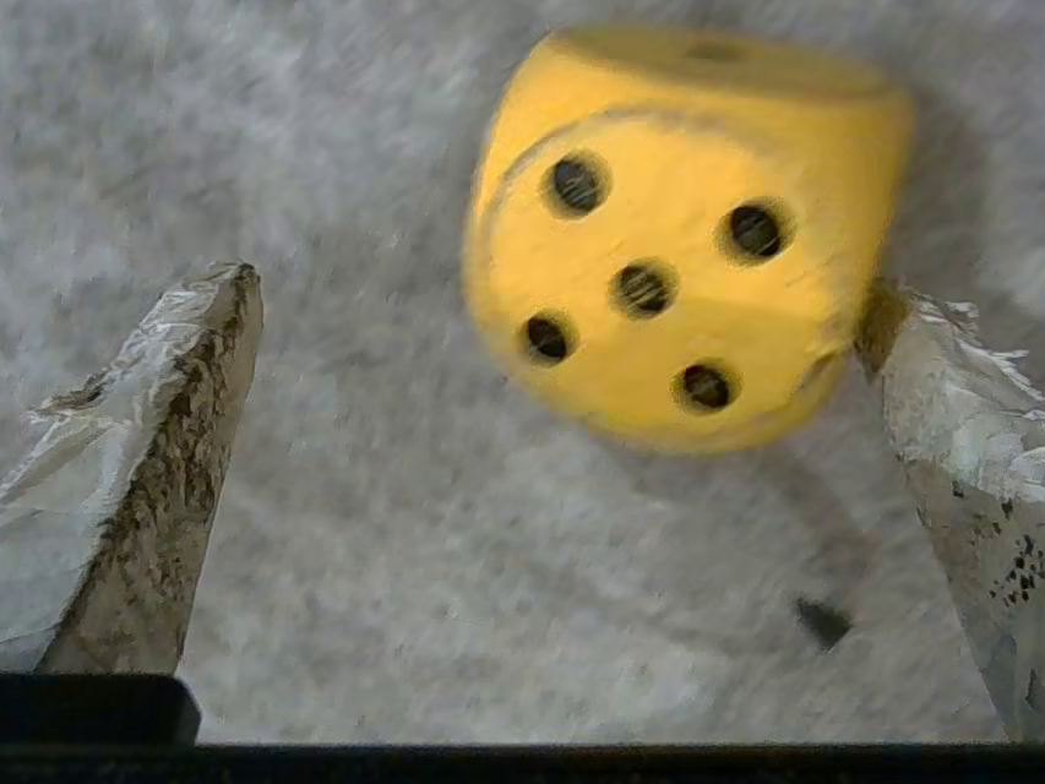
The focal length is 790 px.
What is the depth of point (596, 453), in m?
0.17
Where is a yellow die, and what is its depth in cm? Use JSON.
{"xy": [700, 151], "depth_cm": 8.6}
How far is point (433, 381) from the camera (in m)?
0.18
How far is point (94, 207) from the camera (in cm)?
19.5
